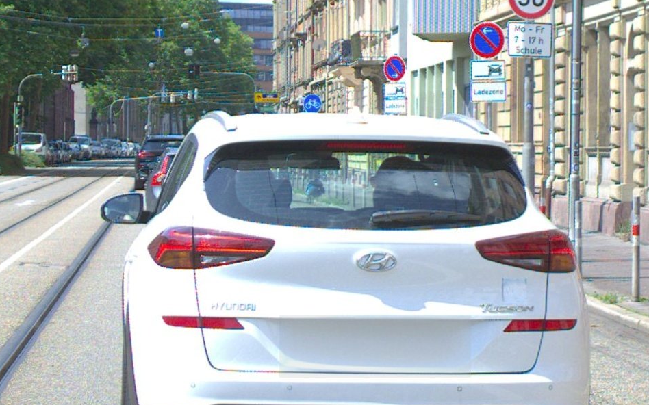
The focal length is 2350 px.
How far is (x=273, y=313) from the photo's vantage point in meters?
8.38

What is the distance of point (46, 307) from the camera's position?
70.9 feet

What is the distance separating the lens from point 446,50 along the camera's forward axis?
64.3m

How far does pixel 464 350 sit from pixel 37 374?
754cm

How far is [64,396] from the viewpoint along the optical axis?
14.2m

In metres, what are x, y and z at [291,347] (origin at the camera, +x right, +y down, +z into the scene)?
(-0.12, 0.52, 8.42)

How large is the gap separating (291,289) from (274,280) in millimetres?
70

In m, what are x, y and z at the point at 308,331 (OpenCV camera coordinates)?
(-0.06, 0.46, 8.36)

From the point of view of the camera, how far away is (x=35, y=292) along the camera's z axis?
2360cm

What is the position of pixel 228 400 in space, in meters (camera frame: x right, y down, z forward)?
(-0.35, 0.71, 8.41)

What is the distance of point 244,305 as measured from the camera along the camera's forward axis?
27.6 feet

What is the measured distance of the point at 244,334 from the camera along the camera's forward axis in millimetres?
8411

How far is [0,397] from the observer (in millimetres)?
14046

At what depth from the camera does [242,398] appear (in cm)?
842
